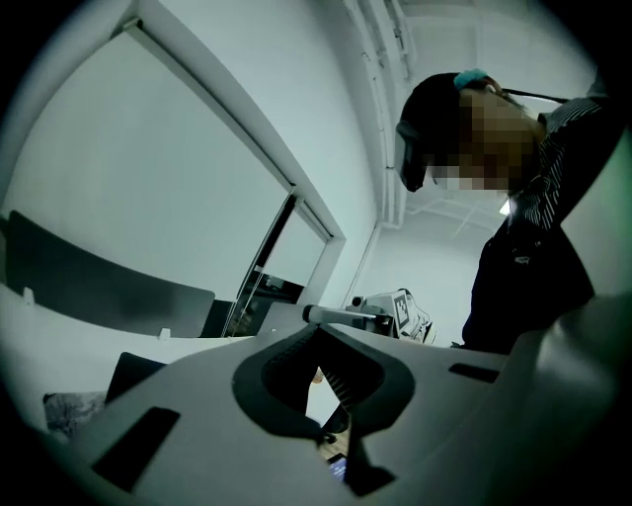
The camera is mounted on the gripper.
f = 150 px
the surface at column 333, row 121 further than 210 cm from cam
No
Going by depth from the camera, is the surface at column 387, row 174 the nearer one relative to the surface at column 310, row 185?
No
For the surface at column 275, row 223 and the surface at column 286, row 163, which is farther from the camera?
The surface at column 275, row 223
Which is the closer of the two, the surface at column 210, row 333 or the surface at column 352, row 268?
The surface at column 210, row 333
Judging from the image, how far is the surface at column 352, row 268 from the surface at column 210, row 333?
Approximately 178.2 cm
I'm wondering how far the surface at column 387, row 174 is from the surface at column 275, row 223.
Approximately 156.1 cm
